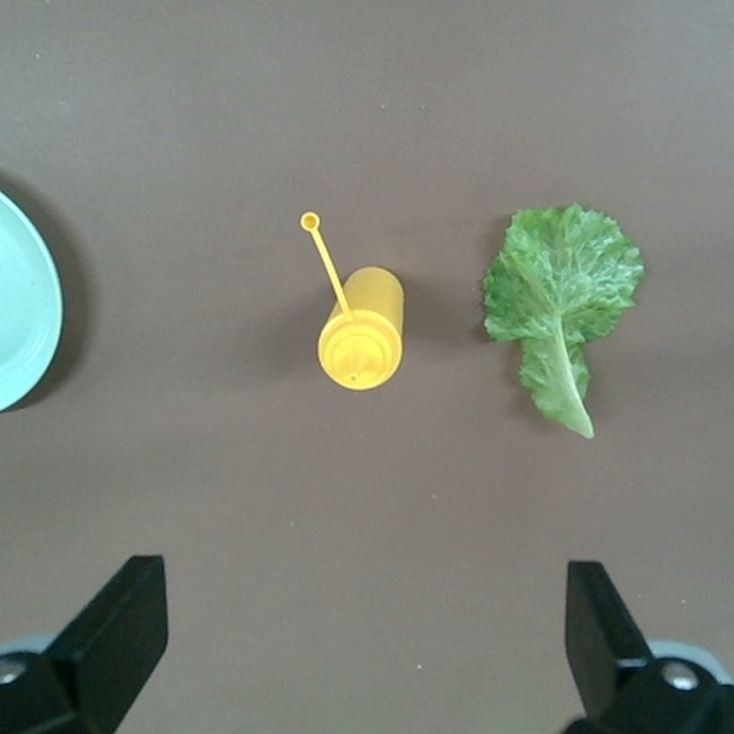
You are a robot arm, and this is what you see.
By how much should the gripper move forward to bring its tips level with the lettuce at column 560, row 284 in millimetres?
About 345 mm.
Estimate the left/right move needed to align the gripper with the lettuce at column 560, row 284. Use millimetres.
119 mm to the right.
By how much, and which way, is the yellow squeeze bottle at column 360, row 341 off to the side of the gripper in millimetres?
18 mm to the left.
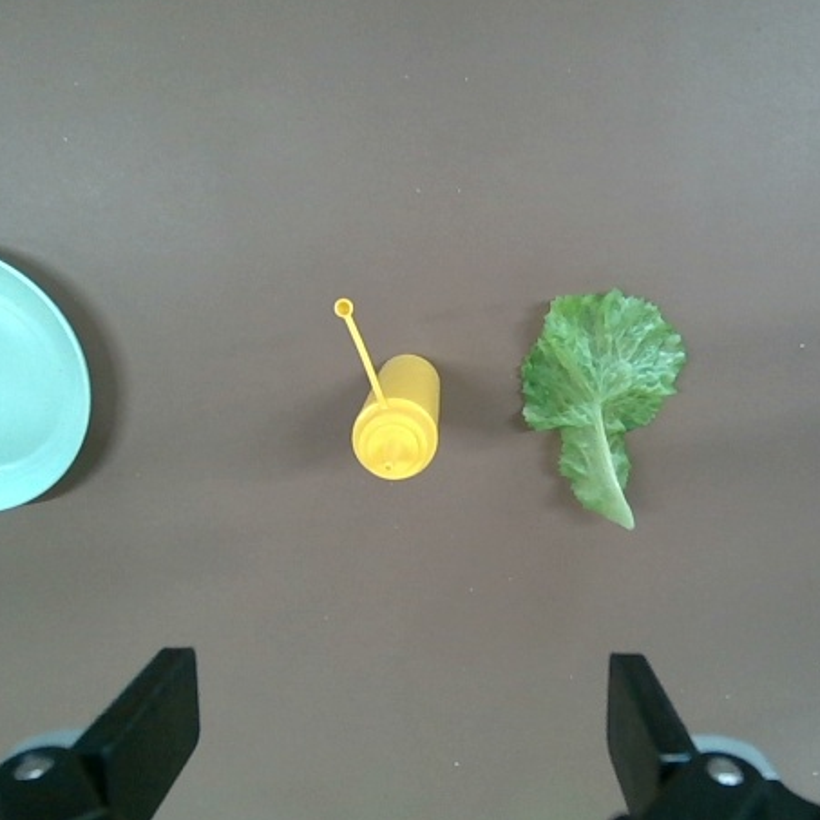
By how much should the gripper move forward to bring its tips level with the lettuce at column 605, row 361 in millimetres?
About 348 mm.
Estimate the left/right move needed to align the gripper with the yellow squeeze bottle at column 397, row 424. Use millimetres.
18 mm to the left.
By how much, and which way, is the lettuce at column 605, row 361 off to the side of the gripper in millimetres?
122 mm to the right.
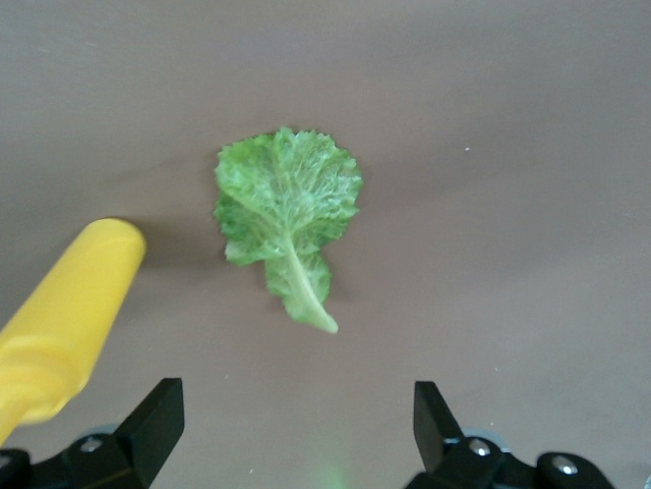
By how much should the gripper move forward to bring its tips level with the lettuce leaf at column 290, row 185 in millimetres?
About 145 mm.
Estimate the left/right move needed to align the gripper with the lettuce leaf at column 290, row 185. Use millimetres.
16 mm to the left.
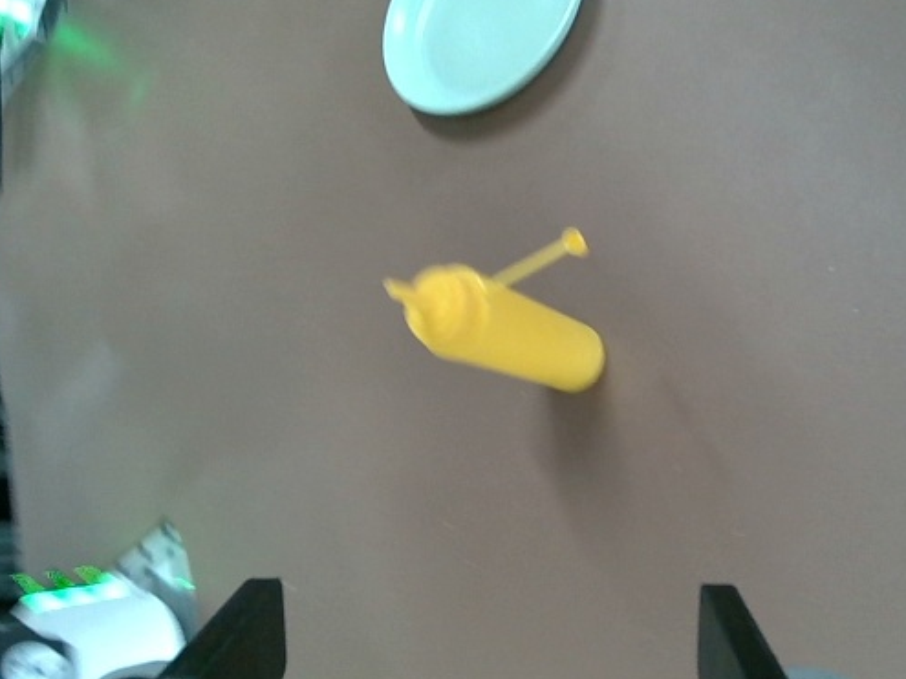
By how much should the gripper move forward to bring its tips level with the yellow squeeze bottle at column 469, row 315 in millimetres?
About 192 mm.
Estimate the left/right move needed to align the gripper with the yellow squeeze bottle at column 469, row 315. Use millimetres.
24 mm to the left.
